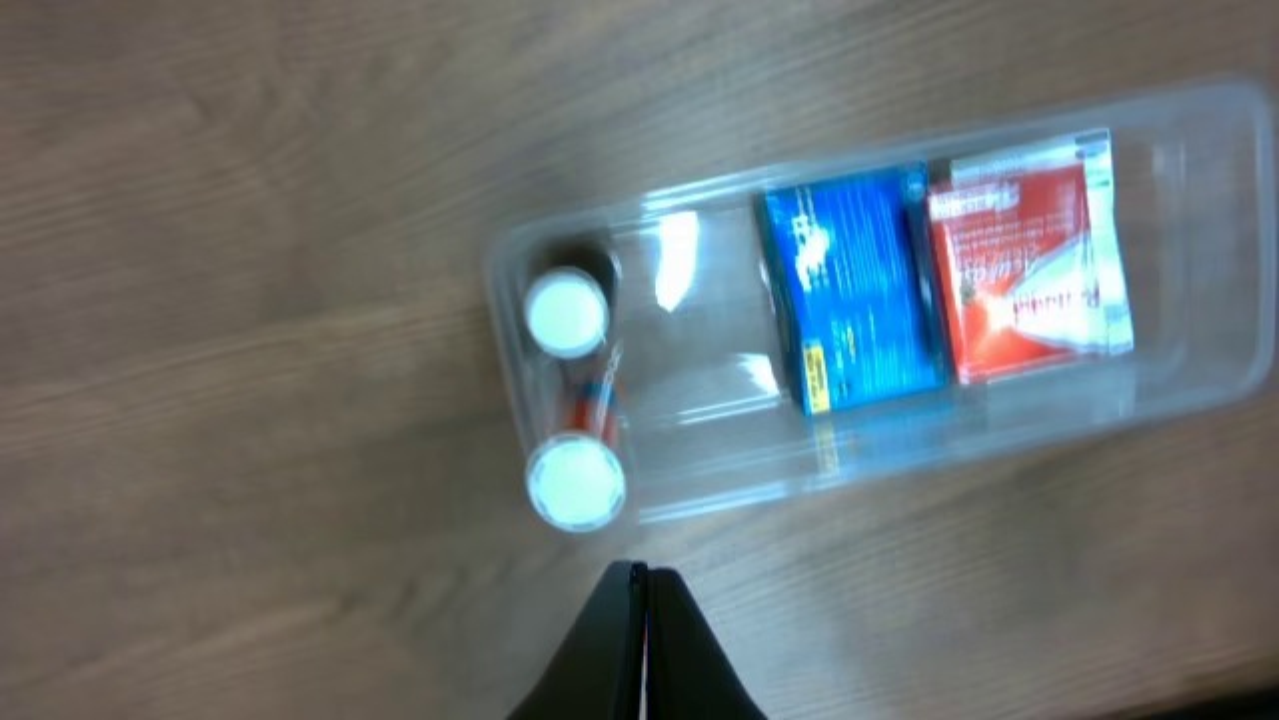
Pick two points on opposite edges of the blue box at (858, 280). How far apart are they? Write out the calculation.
True size ~ 11.2 cm
Endpoints: (839, 179), (881, 399)
Apparent size = sqrt((881 - 839)**2 + (399 - 179)**2) = 224 px
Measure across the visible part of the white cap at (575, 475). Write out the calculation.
True size ~ 3.2 cm
Endpoints: (575, 433), (575, 531)
Apparent size = 531 - 433 = 98 px
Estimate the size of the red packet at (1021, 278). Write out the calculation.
True size ~ 8.5 cm
Endpoints: (1004, 176), (1036, 366)
Apparent size = sqrt((1036 - 1004)**2 + (366 - 176)**2) = 193 px
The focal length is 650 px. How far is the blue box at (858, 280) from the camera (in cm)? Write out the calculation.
Depth = focal length * true size / apparent size = 650 * 11.2 / 224 = 32.5 cm
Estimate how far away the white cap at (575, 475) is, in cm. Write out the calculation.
Depth = focal length * true size / apparent size = 650 * 3.2 / 98 = 21.2 cm
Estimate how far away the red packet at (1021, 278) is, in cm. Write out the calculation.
Depth = focal length * true size / apparent size = 650 * 8.5 / 193 = 28.6 cm
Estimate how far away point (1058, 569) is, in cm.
40.0
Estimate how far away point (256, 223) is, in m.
0.341
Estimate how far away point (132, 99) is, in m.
0.327
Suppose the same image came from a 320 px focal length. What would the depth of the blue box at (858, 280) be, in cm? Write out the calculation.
Depth = focal length * true size / apparent size = 320 * 11.2 / 224 = 16.0 cm
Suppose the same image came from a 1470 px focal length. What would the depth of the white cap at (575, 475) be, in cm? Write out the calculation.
Depth = focal length * true size / apparent size = 1470 * 3.2 / 98 = 48.0 cm
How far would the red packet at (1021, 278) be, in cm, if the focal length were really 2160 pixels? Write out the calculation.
Depth = focal length * true size / apparent size = 2160 * 8.5 / 193 = 95.1 cm
